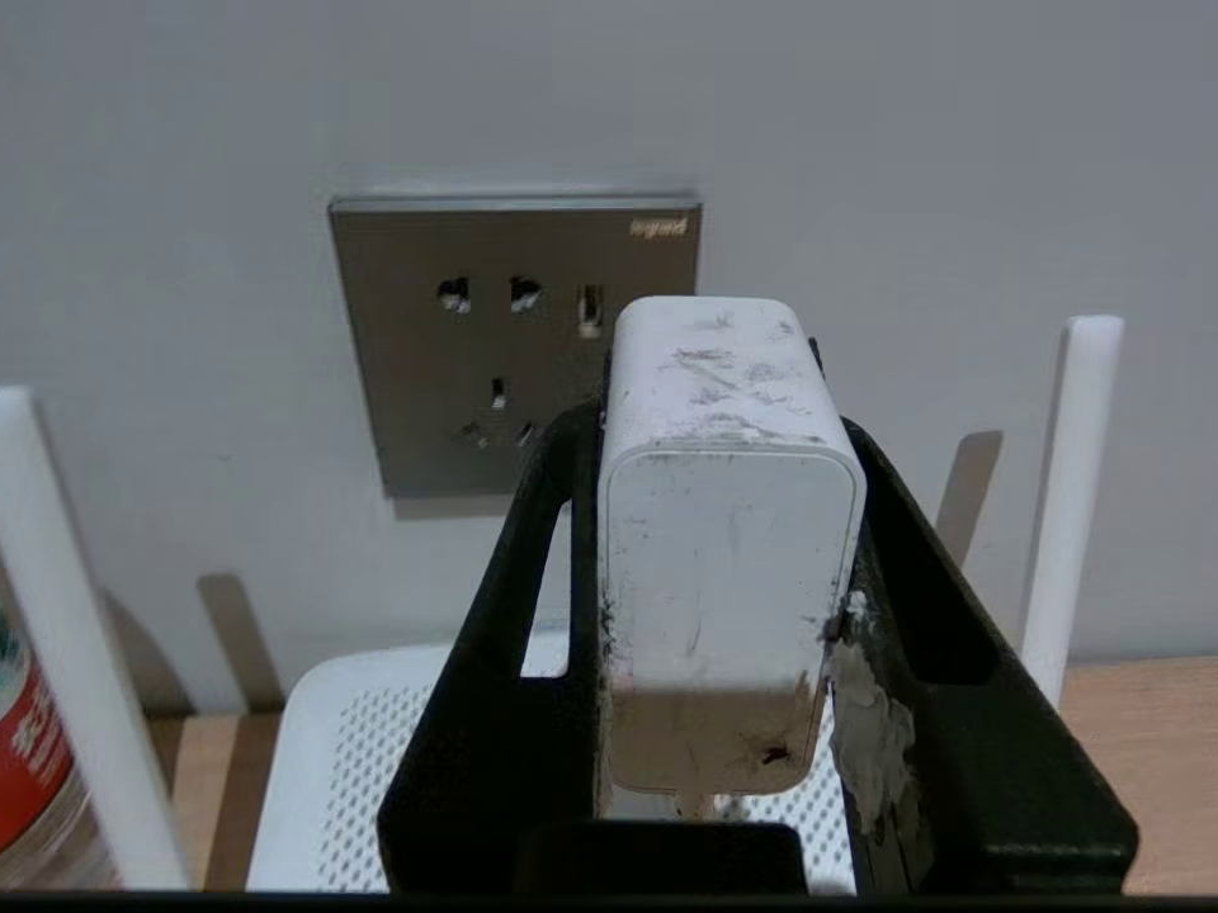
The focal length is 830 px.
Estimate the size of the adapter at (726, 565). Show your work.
Real size: about 6.9 cm
Edges: (712, 798), (743, 298)
Apparent size = sqrt((743 - 712)^2 + (798 - 298)^2) = 501 px
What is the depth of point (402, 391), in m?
0.227
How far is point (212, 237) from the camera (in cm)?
20.3
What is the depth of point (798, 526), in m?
0.093
